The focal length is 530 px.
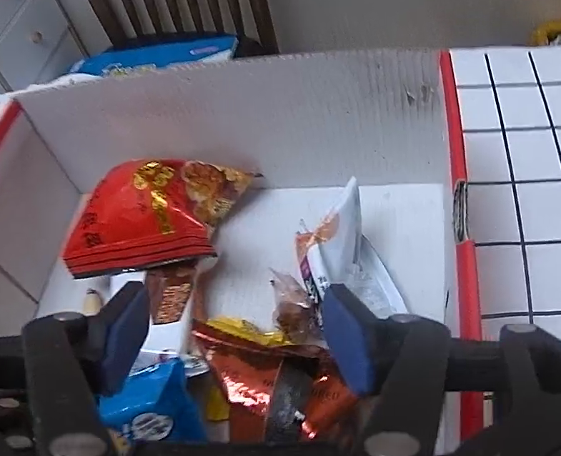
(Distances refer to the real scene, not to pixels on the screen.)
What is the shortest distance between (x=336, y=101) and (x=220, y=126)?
0.241 feet

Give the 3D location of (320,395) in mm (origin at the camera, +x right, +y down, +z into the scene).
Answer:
(17, 67, 206)

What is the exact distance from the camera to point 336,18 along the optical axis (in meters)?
1.091

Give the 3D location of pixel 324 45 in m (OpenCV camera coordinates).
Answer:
(0.104, -0.409, 1.147)

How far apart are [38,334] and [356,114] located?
0.236m

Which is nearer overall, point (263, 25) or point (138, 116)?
point (138, 116)

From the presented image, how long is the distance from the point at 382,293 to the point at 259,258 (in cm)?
8.0

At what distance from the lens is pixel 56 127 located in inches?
12.93

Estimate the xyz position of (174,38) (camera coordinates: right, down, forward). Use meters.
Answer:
(-0.227, -0.407, 1.076)

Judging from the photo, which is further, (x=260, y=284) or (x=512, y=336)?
(x=260, y=284)

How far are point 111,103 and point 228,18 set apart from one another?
2.617 feet

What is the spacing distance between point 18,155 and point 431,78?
25.8cm

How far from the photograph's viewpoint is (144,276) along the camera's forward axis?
0.299 metres

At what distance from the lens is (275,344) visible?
0.221 meters

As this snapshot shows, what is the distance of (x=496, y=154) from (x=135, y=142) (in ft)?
0.782

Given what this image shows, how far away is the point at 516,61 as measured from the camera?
37.4 centimetres

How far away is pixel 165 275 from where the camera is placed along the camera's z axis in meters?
0.296

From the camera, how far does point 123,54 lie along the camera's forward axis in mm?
1043

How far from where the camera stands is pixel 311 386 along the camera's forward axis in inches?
8.19

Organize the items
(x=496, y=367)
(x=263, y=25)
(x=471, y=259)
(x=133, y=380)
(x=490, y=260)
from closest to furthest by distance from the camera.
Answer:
(x=496, y=367) → (x=471, y=259) → (x=133, y=380) → (x=490, y=260) → (x=263, y=25)

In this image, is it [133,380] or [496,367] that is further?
[133,380]

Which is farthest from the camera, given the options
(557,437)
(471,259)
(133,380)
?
(133,380)

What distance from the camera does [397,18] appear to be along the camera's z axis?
107.6 centimetres
